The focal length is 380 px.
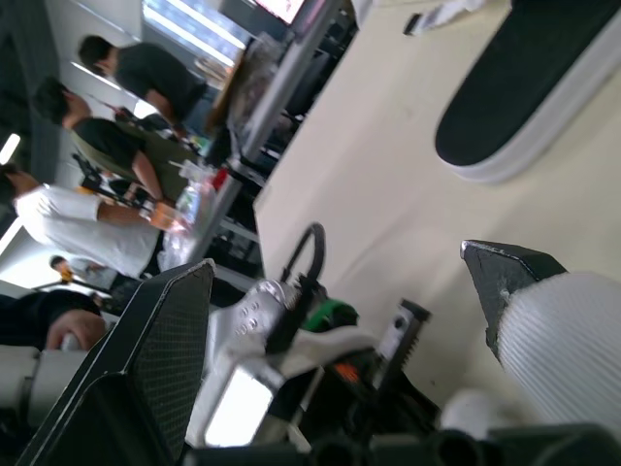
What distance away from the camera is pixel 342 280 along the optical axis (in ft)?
1.088

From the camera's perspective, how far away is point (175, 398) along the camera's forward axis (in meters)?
0.073

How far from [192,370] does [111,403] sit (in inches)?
0.96

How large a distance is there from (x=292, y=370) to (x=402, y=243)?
6.47 inches

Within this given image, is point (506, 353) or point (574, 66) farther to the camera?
point (574, 66)

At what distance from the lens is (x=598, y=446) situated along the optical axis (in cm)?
4.8

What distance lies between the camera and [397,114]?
14.80 inches

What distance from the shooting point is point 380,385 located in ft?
0.543

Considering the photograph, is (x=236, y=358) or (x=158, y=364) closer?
(x=158, y=364)

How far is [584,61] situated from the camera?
187mm

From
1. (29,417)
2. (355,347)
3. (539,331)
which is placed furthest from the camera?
(29,417)

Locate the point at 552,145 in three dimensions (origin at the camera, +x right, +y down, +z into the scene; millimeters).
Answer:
(131, -50, 203)

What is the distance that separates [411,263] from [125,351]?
0.729 ft

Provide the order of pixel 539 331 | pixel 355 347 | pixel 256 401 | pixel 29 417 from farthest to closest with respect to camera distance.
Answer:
pixel 29 417 → pixel 355 347 → pixel 256 401 → pixel 539 331

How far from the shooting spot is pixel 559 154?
0.197 metres

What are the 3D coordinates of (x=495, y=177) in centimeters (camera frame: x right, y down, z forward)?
(10.6, -3.5, 21.7)

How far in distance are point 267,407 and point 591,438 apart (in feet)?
0.338

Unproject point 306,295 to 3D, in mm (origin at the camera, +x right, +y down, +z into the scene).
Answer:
(-2, 25, 160)

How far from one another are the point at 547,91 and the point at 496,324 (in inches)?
6.61

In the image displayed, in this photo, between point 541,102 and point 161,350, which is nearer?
point 161,350

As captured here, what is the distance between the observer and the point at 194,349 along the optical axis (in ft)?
0.284

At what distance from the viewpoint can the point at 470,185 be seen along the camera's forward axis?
243mm

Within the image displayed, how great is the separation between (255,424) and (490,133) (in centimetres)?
19.8
